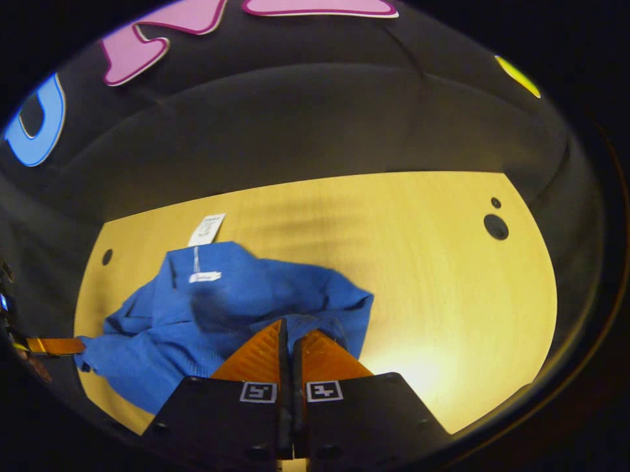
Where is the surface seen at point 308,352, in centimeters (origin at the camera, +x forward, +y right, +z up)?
(9.7, -0.1, -7.0)

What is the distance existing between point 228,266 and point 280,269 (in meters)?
0.075

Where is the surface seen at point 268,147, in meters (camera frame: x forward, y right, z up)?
(0.259, -0.060, 0.139)

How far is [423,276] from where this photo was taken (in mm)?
242

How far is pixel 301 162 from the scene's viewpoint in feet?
1.001

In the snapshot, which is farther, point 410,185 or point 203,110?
point 410,185

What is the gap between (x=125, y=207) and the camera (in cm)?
34.7

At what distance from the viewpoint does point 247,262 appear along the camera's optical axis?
265 mm

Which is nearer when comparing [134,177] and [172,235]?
[134,177]

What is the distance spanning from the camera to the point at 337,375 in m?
0.075

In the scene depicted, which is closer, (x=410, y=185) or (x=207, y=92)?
(x=207, y=92)

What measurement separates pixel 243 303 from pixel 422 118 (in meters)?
0.351

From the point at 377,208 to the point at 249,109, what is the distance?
0.773 ft

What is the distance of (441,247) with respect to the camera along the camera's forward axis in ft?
0.863

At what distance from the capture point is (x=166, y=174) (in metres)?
0.274

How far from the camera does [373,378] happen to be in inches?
2.52

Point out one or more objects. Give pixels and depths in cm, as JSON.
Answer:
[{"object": "white tag", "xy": [207, 229], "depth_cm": 31.5}, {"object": "garment", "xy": [228, 295], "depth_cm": 24.4}, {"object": "table", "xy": [419, 262], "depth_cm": 25.4}]

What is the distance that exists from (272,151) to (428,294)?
11.73 inches
